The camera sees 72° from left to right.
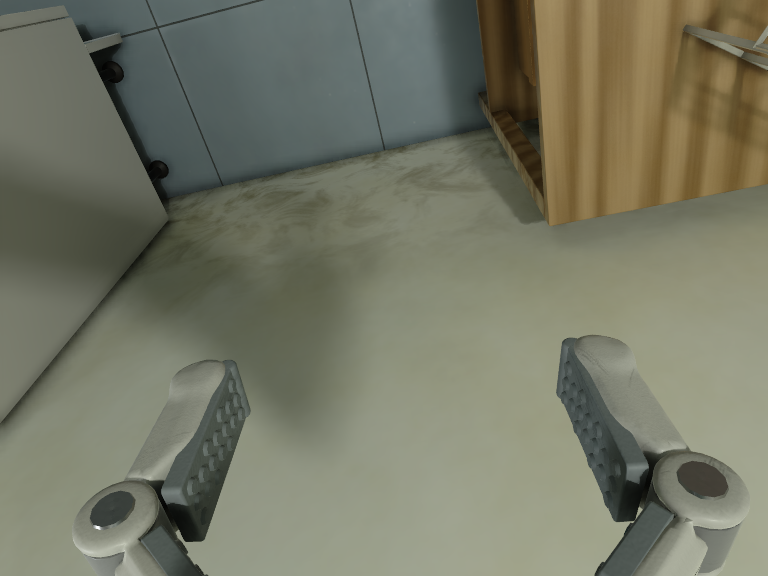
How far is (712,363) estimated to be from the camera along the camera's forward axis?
47.9 centimetres

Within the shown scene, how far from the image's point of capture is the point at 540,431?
459 mm

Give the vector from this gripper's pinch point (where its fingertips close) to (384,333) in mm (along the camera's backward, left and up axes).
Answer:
(-510, 3, -35)

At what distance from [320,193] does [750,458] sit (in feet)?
2.783

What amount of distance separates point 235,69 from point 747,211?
0.968 m

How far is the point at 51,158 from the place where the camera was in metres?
0.820

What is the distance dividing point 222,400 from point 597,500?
14.65 inches

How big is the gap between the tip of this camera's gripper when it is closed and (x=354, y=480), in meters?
0.374

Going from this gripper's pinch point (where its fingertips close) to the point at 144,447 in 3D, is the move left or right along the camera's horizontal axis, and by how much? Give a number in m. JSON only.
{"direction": "left", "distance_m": 0.047}

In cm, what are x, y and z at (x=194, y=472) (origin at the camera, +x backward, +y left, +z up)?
(-9.3, 3.3, -3.3)

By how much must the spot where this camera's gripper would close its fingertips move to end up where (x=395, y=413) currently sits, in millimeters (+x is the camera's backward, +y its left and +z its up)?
(-397, -8, -104)

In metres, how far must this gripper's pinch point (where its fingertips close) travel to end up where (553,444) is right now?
0.373

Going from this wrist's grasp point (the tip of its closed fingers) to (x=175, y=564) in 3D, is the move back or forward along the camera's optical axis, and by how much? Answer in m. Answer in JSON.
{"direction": "back", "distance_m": 0.042}

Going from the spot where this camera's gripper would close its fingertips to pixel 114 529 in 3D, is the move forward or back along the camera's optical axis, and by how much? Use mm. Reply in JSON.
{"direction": "back", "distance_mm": 37}

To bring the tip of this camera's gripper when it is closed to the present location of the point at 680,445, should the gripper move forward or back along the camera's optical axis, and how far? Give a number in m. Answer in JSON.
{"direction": "back", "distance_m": 0.032}

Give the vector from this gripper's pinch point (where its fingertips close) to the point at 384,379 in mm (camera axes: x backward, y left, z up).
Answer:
(-442, 3, -78)

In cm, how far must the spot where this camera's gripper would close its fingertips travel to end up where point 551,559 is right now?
32.1

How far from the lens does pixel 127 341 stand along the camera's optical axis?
74.9 cm

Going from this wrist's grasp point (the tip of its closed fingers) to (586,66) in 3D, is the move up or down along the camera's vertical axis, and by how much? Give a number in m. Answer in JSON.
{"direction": "up", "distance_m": 0.250}

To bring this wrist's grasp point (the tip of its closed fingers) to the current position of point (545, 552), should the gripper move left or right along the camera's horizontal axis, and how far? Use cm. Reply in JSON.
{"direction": "right", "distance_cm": 11.0}
